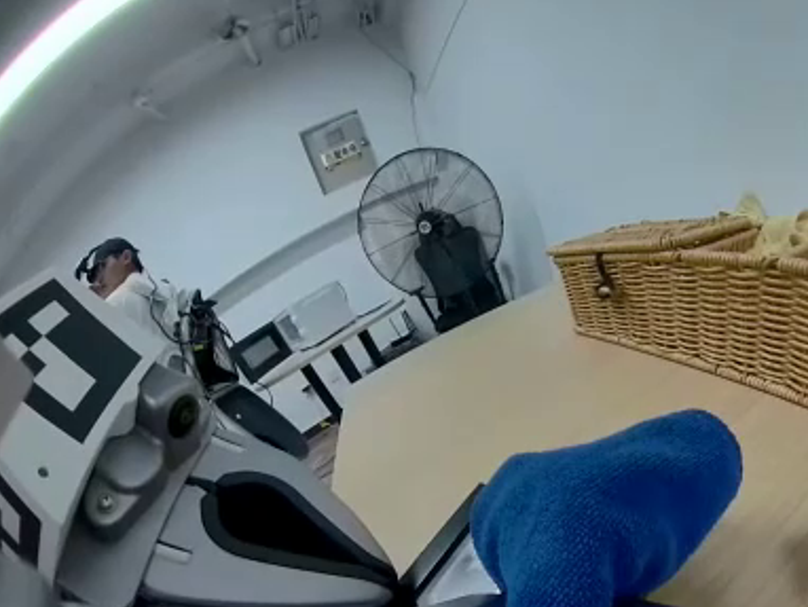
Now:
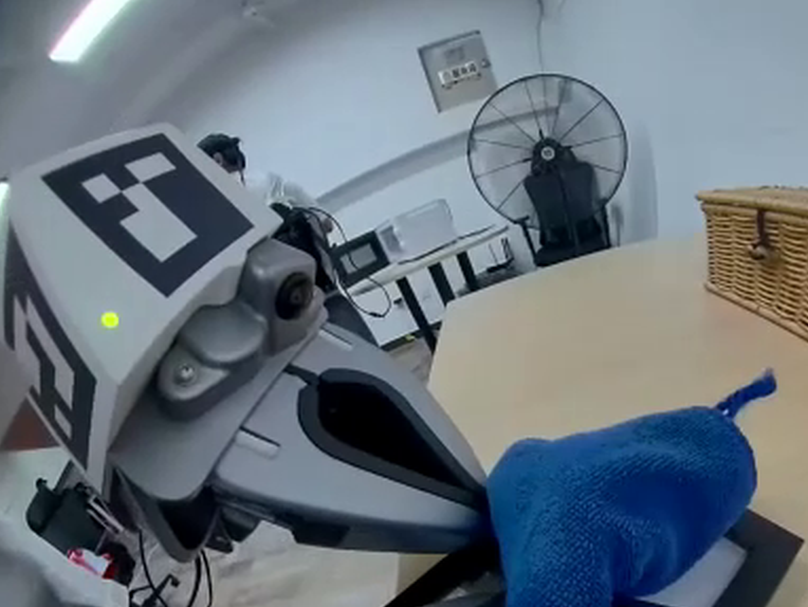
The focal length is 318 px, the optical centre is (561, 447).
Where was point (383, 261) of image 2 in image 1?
[285, 350]
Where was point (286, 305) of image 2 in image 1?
[178, 425]
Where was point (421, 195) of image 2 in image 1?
[316, 279]
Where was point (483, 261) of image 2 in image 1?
[385, 336]
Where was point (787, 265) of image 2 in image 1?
[631, 297]
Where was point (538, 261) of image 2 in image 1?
[439, 327]
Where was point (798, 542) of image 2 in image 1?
hidden
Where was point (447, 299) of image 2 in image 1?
[354, 379]
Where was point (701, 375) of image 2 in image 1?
[571, 413]
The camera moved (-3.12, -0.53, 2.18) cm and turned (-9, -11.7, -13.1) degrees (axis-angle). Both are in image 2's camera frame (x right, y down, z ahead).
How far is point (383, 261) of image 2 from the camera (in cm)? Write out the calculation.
Match in image 1: (285, 350)
Lens distortion: too large to triangulate
Estimated depth ≈ 161.2 cm
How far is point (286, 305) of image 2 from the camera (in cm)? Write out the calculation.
Match in image 1: (178, 425)
Lens distortion: too large to triangulate
Estimated depth ≈ 8.5 cm
